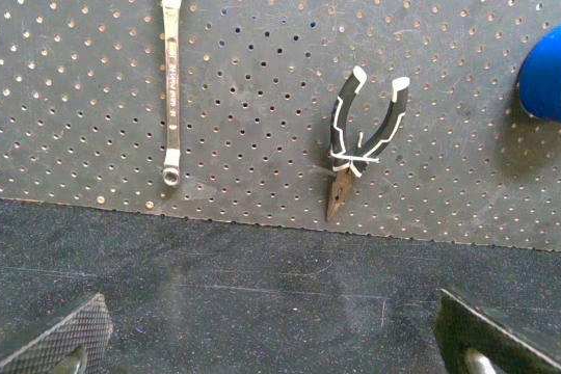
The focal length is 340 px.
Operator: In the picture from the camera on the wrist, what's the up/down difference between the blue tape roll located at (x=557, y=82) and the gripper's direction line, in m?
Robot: up 0.028 m
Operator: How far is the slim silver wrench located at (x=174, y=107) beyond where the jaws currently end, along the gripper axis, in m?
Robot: approximately 0.239 m
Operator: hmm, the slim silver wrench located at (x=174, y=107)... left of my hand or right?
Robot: left
